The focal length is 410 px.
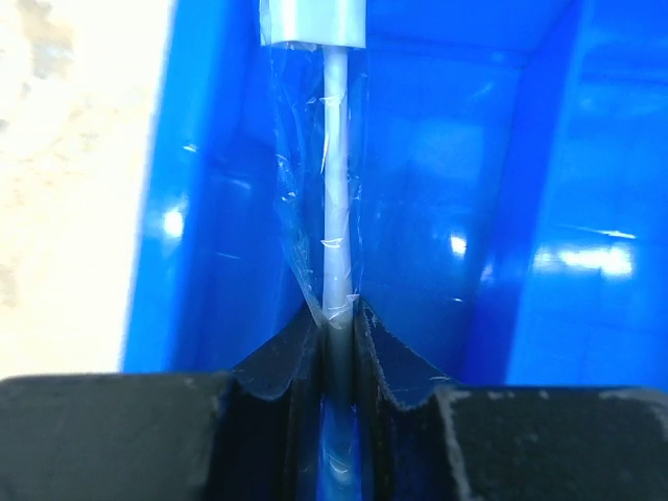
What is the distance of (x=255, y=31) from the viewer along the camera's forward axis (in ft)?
0.341

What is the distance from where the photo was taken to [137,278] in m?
0.092

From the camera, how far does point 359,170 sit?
0.523ft

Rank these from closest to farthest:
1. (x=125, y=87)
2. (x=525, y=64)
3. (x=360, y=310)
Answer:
(x=360, y=310) → (x=525, y=64) → (x=125, y=87)

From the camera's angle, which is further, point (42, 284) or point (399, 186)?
point (42, 284)

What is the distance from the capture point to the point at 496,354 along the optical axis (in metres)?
0.135

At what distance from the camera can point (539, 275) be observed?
0.156 metres

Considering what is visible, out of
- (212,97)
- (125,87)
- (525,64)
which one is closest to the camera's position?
(212,97)

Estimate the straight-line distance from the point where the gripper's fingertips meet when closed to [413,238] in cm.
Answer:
4.1

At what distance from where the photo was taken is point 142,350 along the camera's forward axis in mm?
93

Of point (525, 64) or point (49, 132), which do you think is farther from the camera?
point (49, 132)

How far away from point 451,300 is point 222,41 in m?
0.118

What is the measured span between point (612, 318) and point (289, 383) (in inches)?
5.40

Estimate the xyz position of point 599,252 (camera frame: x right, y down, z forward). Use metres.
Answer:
(0.096, -0.002, 0.152)

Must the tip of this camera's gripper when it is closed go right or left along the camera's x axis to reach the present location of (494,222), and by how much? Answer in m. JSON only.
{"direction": "right", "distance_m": 0.060}

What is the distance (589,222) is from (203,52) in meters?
0.142

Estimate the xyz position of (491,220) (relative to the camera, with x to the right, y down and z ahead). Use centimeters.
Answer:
(5.7, -1.4, 15.8)

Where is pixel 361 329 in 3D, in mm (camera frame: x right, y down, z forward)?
(5, 19, 110)

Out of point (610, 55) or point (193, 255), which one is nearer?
point (193, 255)

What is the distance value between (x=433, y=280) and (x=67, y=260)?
165 millimetres

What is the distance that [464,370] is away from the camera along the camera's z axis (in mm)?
160

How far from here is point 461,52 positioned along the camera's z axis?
0.153m

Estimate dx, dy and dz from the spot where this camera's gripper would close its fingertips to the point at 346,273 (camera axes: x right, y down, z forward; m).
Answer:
(0.002, -0.013, -0.033)

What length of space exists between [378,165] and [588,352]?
0.107 metres

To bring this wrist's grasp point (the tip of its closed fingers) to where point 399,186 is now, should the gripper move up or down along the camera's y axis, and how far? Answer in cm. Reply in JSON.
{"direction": "up", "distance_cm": 4.6}

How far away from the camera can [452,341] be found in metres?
0.162

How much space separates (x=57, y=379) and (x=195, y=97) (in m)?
0.071
